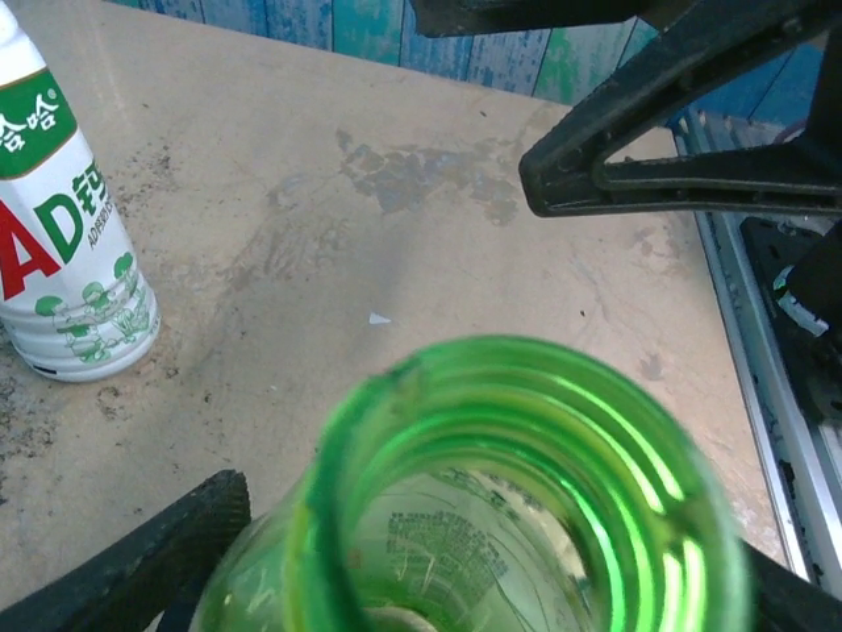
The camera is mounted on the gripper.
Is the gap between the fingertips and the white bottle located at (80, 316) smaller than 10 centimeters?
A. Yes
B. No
B
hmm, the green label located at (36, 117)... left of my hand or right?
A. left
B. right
A
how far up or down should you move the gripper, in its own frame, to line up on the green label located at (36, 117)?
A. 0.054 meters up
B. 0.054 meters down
A
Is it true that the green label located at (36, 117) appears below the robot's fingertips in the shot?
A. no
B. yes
A
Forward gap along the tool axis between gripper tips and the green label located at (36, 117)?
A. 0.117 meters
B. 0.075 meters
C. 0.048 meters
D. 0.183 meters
A
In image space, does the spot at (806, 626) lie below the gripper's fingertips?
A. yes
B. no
A
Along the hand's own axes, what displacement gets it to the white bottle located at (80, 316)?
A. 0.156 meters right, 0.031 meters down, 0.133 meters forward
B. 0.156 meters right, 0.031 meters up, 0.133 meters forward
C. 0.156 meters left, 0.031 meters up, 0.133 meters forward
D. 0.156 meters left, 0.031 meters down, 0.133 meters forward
D
